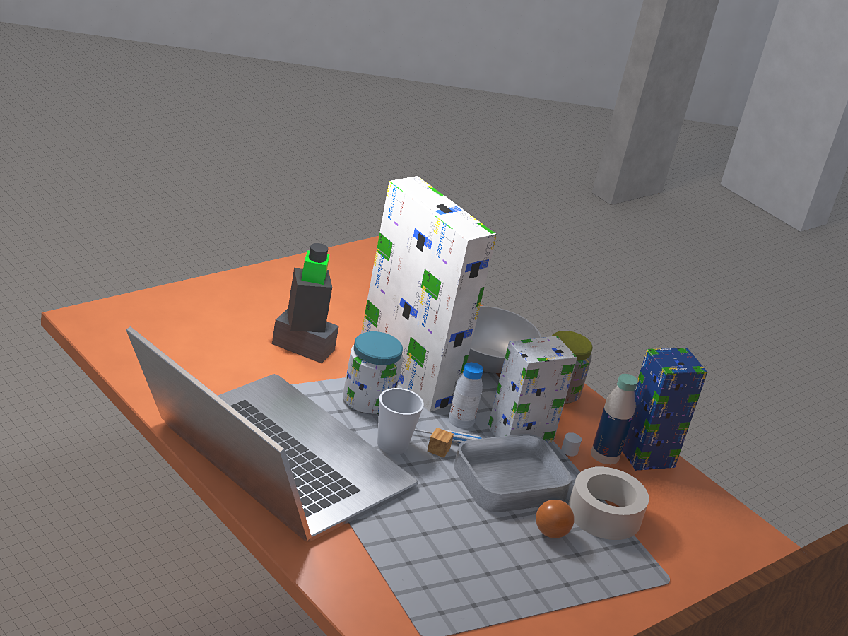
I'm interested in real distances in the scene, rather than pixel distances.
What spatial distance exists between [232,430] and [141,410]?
30.6 cm

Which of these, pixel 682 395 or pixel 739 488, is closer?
pixel 682 395

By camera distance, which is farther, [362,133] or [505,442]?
[362,133]

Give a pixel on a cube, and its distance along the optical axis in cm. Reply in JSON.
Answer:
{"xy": [440, 442], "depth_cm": 217.8}

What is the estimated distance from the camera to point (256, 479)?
196.0 centimetres

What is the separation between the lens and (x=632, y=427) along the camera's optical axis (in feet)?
7.412

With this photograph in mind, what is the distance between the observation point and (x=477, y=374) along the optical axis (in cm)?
221.7

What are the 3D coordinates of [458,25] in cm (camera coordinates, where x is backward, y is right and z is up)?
(-521.8, 12.9, 107.5)

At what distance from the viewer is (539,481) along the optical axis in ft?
7.136

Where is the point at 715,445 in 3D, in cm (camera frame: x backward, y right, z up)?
(-359.7, 74.0, -32.4)

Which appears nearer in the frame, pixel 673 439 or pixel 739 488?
pixel 673 439

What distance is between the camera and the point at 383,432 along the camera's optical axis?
2155 mm

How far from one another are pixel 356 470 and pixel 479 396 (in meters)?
0.256

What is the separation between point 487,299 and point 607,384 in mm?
464

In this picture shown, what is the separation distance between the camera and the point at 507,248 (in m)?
4.307

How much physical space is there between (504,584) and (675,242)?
2.745 meters

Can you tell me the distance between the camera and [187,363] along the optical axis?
2.283 metres

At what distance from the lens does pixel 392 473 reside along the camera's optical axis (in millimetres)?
2113
